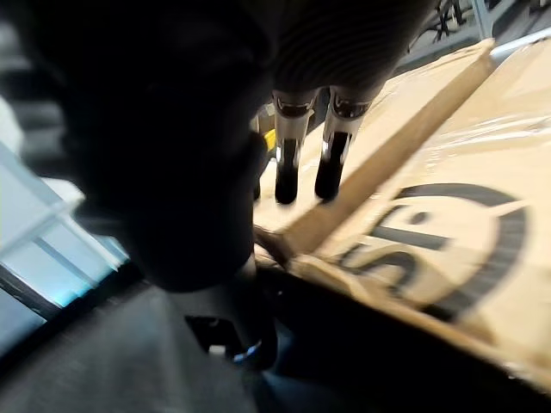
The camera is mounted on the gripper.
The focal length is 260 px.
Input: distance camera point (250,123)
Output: Around 6.5 cm
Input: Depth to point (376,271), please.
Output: Around 11.4 cm
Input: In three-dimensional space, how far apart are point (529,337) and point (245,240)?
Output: Around 9.0 cm
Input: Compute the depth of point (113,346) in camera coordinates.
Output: Around 18.0 cm
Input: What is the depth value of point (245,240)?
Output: Around 8.4 cm
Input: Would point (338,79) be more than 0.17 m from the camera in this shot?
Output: No
